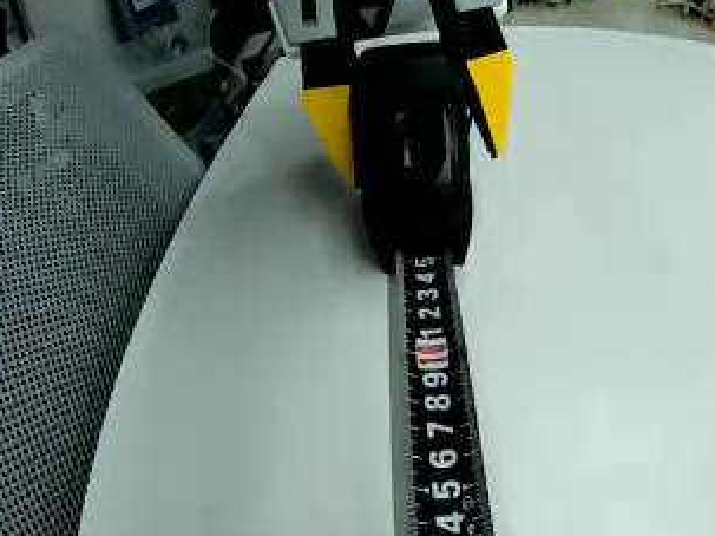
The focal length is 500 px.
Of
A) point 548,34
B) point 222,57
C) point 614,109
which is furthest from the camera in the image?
point 222,57

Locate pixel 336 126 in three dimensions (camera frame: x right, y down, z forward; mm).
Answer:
(-12, -65, 226)

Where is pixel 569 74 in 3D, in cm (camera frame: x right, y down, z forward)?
(15.1, -15.7, 34.2)

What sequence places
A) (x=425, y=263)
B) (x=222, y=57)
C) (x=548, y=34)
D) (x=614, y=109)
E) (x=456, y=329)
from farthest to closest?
(x=222, y=57) > (x=548, y=34) > (x=614, y=109) > (x=425, y=263) > (x=456, y=329)

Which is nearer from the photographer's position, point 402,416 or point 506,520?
point 506,520

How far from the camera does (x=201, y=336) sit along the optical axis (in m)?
0.205

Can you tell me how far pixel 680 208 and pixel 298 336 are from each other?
0.602 feet

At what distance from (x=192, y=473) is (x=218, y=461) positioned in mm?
11

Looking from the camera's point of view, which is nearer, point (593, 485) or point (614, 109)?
point (593, 485)

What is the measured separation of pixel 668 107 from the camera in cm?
28.1

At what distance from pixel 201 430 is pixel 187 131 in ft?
5.063

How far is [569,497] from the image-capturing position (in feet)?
0.401

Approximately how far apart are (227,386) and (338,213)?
0.337 feet

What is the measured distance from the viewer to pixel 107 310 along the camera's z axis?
250mm

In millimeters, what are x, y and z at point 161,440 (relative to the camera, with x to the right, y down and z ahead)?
(-76, 60, 172)

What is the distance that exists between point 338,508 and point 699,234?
7.48 inches

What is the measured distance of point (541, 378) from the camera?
15.4cm

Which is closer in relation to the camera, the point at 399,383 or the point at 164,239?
the point at 399,383

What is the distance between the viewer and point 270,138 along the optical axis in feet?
1.139

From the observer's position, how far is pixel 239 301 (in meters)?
0.215

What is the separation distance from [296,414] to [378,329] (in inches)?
1.73

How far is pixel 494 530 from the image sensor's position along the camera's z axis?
0.121 metres

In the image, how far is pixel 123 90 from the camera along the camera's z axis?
32.3cm
